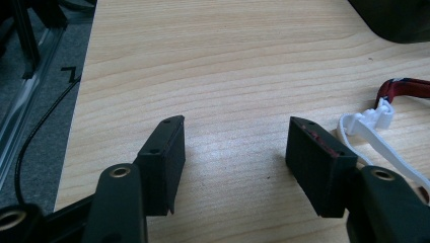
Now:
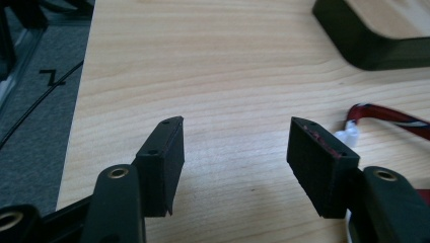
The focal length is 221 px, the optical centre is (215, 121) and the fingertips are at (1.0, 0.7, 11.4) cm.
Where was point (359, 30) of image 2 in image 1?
out of view
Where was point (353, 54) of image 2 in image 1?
[384, 26]
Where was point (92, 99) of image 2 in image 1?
[96, 84]
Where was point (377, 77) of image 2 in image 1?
[415, 50]
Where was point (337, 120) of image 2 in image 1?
[366, 100]
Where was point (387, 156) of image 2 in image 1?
[428, 139]
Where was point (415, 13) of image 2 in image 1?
out of view
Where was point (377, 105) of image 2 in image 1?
[417, 80]
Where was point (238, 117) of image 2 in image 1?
[252, 99]
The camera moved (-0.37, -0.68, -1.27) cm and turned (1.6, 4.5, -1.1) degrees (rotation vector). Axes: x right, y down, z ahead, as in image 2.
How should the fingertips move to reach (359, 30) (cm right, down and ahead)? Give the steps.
Match in image 1: out of view, so can't triangulate
Depth ≈ 16.2 cm
Right of the camera ≈ 10.7 cm
Down from the camera ≈ -6.8 cm
Offset = (right, down, depth) - fingertips = (10.7, -6.8, 16.2) - (1.0, 0.7, 11.4) = (9.7, -7.5, 4.8) cm
Between the fingers? no
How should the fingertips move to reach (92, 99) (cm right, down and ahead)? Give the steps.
Match in image 1: (96, 84)
Lens distortion: small
Without the rotation = (96, 84) rotated by (-1.6, -4.5, 1.1) degrees = (74, 86)
Parallax in x = 74 - 92 = -18 px
Pixels from centre = 74 - 215 = -141 px
Depth = (focal length · move right - pixels from centre · move ahead) / parallax = (221 · (-0.37) - (-141) · (-1.27)) / (-18) = (-81.77 - 179.07) / (-18) = -260.84 / (-18) = 14.5 cm
Right of the camera = (x - centre x) · depth / focal length = (92 - 215) · 14.5 / 221 = -8.1 cm
Down from the camera = (y - centre y) · depth / focal length = (99 - 121) · 14.5 / 221 = -1.4 cm
Offset = (right, down, depth) - fingertips = (-8.1, -1.4, 14.5) - (1.0, 0.7, 11.4) = (-9.1, -2.1, 3.1) cm
Between the fingers? no
